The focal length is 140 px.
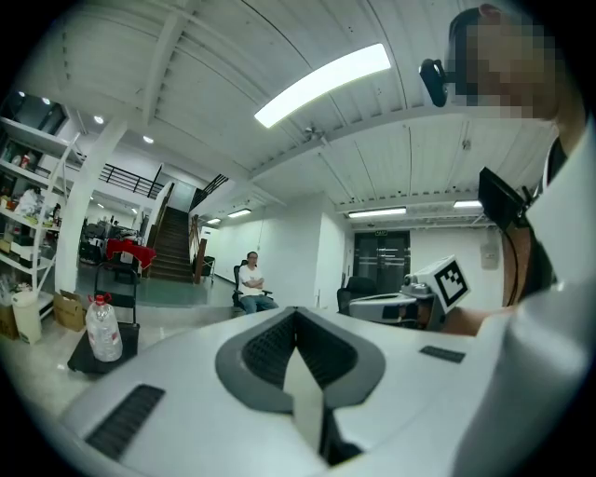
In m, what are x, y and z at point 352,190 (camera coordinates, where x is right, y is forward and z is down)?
(1.161, 2.738, -1.010)

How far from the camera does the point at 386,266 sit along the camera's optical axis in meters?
4.01

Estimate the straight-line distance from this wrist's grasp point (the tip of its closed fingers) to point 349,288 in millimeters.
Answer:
1571

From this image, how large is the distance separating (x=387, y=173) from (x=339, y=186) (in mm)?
958

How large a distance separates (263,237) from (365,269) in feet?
11.42

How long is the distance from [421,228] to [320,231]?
3.47 m

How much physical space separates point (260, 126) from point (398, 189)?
268.4 cm

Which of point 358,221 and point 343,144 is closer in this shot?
point 343,144

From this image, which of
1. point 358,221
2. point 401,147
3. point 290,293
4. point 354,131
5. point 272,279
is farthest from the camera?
point 358,221

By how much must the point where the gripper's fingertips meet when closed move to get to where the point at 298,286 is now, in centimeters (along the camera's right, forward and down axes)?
(2.2, 265.6, 92.2)

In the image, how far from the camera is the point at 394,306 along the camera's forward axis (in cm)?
16.6

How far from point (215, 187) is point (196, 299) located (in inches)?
155.66

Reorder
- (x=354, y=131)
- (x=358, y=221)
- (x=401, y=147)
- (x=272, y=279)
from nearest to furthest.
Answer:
(x=354, y=131) < (x=401, y=147) < (x=272, y=279) < (x=358, y=221)

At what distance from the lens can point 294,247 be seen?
3.06 metres

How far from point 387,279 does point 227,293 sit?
15.340ft

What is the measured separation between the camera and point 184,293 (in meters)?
2.25

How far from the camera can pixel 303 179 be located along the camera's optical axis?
2.63m

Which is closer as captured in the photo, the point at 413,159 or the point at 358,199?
the point at 413,159

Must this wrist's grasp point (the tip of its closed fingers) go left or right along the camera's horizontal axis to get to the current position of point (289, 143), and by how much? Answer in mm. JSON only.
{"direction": "left", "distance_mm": 120}

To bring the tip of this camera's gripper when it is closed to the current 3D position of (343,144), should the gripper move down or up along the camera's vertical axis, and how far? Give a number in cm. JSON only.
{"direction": "up", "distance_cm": 134.8}

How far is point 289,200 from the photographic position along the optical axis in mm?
3516

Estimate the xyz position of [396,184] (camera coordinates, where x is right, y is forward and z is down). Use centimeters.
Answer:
(187.9, 223.9, -102.0)

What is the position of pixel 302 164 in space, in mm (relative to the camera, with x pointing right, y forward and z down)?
(88, 2219, -1265)

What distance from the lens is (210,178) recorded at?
649.9 cm

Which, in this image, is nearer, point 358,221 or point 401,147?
point 401,147

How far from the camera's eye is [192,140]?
1.63 m

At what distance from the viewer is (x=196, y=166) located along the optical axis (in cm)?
565.4
